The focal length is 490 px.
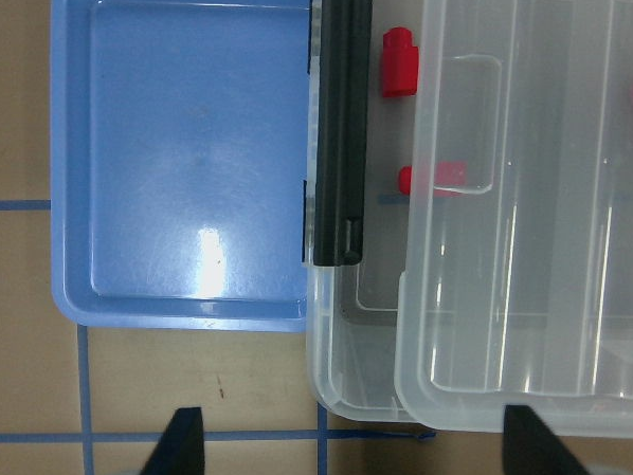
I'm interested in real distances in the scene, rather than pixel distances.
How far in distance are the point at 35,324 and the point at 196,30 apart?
0.326m

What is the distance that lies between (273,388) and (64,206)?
262 millimetres

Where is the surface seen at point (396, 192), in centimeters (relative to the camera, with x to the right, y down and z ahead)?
(7.7, -4.4, 47.1)

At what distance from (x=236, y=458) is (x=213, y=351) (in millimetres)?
112

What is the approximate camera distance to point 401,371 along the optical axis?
0.303 meters

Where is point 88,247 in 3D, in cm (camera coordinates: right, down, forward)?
(-22.0, 0.9, 47.3)

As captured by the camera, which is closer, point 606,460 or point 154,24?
point 154,24

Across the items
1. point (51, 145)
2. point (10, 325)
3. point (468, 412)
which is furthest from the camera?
point (10, 325)

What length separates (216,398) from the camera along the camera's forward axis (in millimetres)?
490

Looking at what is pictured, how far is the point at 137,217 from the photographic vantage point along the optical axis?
47.4cm

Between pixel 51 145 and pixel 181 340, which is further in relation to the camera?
pixel 181 340

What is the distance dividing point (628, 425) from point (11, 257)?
0.535m

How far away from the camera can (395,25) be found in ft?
1.498

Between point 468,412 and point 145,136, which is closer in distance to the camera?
point 468,412

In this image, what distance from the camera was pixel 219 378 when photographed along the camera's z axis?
48.8cm

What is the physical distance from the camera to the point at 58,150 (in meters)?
0.444

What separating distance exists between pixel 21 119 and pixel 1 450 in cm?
33.1

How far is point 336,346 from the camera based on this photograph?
0.314m

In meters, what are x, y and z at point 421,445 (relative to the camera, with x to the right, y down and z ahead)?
(0.106, 0.210, 0.495)

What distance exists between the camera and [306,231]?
31.4 centimetres

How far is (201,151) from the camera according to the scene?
46.9cm

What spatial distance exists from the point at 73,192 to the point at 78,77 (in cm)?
10.6

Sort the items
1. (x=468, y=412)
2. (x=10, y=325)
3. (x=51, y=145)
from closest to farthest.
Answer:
1. (x=468, y=412)
2. (x=51, y=145)
3. (x=10, y=325)
